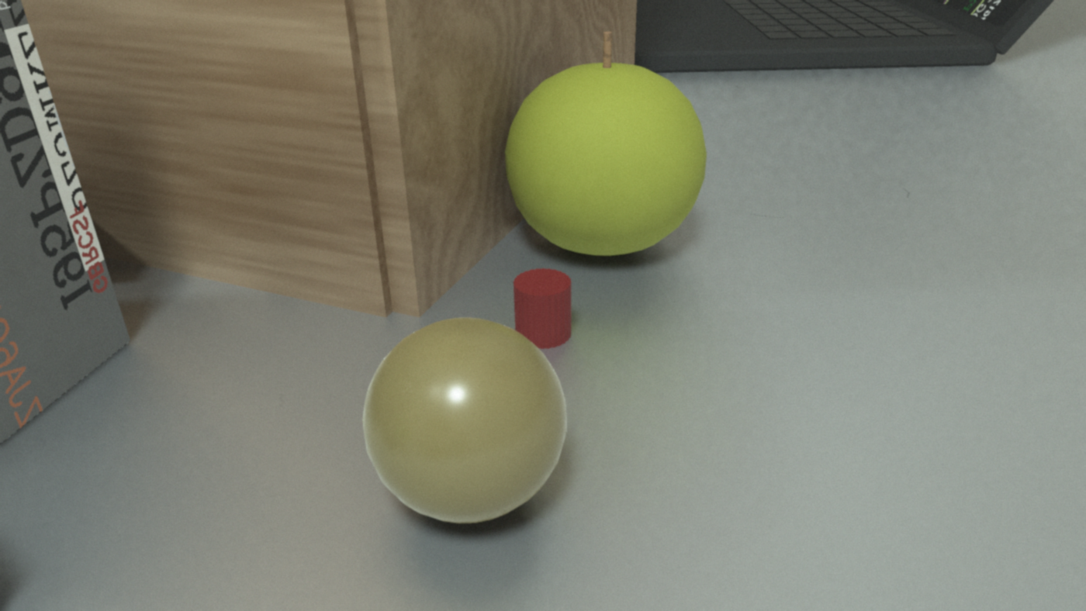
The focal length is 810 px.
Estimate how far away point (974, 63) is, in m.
0.468
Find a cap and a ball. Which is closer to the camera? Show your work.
Cap: at (543, 307), depth ≈ 21.2 cm
Ball: at (465, 420), depth ≈ 14.1 cm
Compare the depths: 14.1 < 21.2
Closer to the camera: ball
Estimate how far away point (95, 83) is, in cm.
23.5
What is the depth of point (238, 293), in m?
0.248
